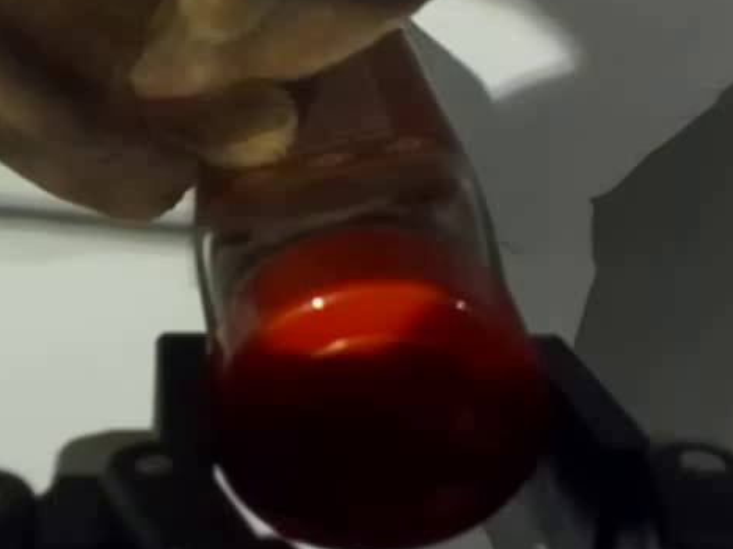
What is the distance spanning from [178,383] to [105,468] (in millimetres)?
24

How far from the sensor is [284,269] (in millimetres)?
150

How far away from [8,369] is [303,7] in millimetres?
173

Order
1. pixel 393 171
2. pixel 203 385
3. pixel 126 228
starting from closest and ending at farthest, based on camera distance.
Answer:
pixel 203 385, pixel 393 171, pixel 126 228

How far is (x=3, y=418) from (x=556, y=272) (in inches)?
5.68

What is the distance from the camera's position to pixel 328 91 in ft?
0.600

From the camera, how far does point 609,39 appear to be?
25.4cm

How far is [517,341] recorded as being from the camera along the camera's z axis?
148 mm

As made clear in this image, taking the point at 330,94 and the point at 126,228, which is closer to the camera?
the point at 330,94

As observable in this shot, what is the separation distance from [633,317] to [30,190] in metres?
0.145

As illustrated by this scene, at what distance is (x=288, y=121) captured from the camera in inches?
6.71

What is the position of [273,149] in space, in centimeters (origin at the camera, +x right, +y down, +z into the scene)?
(-1.4, -1.9, 17.1)

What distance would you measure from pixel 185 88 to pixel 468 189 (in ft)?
0.144

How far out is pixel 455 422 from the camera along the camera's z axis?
0.147m

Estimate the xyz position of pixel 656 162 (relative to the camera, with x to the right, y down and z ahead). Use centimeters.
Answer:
(6.2, -2.5, 26.9)

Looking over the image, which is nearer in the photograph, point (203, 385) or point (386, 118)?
point (203, 385)

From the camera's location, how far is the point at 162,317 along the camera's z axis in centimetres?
28.1

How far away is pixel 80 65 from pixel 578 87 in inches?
4.90

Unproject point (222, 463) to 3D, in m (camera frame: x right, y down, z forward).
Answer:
(-0.019, 0.024, 0.148)

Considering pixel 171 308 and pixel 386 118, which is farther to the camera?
pixel 171 308

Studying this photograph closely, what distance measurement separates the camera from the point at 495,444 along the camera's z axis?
0.149 m

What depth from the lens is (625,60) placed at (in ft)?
0.842

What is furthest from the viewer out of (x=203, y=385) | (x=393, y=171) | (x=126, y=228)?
(x=126, y=228)
